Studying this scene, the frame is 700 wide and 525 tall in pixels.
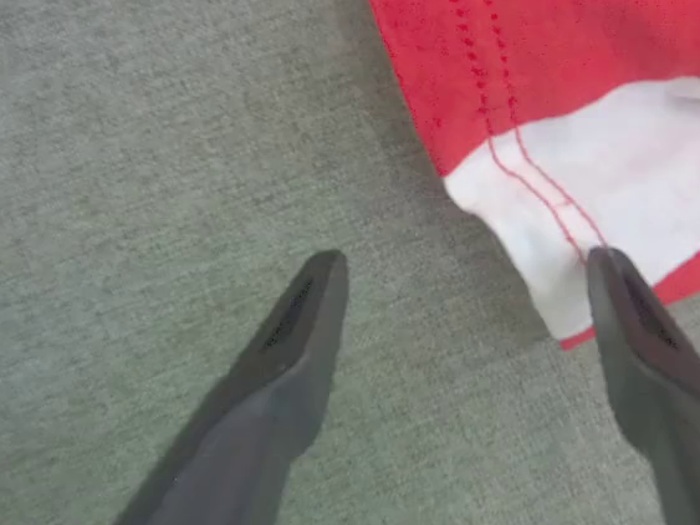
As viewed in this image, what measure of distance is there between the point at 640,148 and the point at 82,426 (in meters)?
0.12

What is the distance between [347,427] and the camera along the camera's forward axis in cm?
12.5

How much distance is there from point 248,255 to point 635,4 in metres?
0.09

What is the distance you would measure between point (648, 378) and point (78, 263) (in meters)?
0.10

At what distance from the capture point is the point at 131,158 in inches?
4.69

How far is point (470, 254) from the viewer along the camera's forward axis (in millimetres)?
122

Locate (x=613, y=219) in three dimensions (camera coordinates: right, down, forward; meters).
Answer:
(0.051, -0.008, 0.111)

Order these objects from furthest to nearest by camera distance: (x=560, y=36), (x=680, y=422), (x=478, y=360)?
(x=478, y=360) > (x=560, y=36) > (x=680, y=422)

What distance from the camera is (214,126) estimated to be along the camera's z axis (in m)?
0.12

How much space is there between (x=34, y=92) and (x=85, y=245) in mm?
29

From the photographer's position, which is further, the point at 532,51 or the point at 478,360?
the point at 478,360

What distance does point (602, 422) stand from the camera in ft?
0.42

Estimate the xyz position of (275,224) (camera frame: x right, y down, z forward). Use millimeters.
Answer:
(-14, -8, 121)

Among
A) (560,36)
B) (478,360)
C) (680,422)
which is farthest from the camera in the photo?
(478,360)

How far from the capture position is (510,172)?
0.11m

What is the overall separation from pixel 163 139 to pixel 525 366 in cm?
8.5

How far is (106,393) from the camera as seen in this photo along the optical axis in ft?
0.40

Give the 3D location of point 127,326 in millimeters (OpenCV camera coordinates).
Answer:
(-41, 12, 122)

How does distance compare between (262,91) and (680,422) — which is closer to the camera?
(680,422)

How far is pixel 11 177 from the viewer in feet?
0.39

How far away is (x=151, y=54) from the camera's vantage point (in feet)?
0.39

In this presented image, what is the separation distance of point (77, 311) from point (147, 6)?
5.8 centimetres
